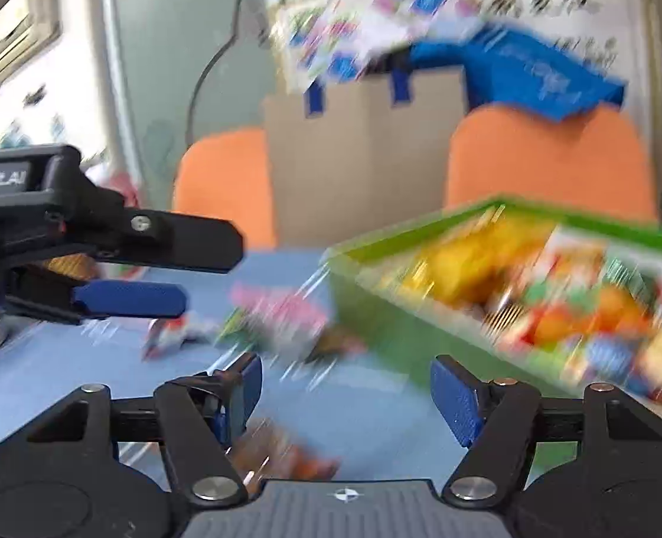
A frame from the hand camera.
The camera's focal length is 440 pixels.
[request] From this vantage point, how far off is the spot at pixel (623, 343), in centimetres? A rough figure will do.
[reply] 18 cm
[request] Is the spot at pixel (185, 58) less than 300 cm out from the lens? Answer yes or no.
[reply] yes
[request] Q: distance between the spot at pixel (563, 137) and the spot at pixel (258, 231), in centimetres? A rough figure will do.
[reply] 65 cm
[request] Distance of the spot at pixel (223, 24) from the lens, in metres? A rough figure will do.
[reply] 1.10 m
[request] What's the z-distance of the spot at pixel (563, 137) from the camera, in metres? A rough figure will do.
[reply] 0.59 m
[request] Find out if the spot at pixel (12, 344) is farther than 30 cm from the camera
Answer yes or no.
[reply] yes
